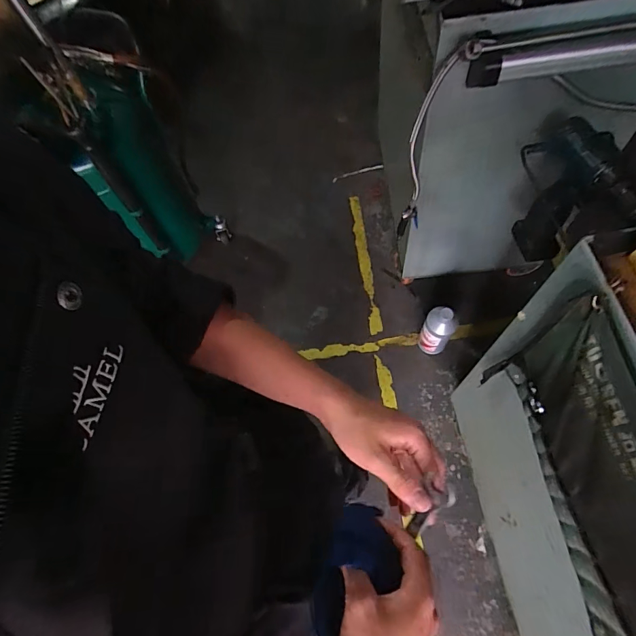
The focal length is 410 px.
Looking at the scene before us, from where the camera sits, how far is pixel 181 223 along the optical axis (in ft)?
4.899

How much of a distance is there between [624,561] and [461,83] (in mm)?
758

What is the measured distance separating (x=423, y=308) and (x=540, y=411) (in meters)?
0.998

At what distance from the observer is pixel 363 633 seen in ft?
1.016

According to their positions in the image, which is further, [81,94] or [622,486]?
[81,94]

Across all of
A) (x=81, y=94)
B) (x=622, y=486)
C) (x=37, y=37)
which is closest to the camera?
(x=622, y=486)

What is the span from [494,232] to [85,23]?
1.295m

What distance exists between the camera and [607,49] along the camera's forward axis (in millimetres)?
652

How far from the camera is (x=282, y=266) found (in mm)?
1714

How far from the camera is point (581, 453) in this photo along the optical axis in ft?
1.713

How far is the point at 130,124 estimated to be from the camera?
1.136 metres

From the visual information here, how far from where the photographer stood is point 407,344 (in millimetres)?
1479

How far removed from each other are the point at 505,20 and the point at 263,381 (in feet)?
2.338

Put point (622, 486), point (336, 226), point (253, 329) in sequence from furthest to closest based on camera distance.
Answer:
point (336, 226) > point (622, 486) > point (253, 329)

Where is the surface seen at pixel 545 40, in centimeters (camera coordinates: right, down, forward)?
(37.6, -45.8, 67.7)

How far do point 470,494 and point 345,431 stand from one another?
42.70 inches

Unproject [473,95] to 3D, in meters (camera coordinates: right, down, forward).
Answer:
(0.291, -0.418, 0.770)

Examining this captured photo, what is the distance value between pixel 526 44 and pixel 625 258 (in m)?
0.424

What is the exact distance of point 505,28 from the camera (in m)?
0.682

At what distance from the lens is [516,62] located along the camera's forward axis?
664 millimetres

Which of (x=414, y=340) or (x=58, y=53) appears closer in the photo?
(x=58, y=53)

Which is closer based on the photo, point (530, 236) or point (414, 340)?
point (530, 236)

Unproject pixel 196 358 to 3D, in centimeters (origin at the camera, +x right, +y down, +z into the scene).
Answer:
(-12.1, 4.0, 40.8)
